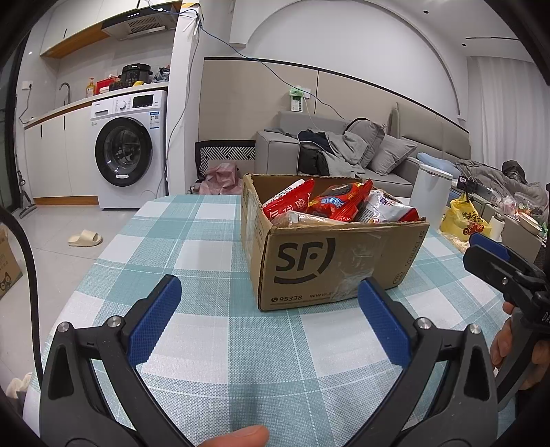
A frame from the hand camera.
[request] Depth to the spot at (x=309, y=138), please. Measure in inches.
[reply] Close to 62.7 in.
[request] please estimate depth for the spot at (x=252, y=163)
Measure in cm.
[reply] 206.7 cm, roughly.
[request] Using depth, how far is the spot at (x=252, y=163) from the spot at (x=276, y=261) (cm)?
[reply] 195.3 cm
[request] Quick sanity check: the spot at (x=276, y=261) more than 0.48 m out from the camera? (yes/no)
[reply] no
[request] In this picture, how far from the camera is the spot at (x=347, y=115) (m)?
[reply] The spot at (x=347, y=115) sits about 2.130 m away.
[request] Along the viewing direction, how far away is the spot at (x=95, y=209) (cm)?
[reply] The camera is 144.7 cm from the spot at (x=95, y=209).
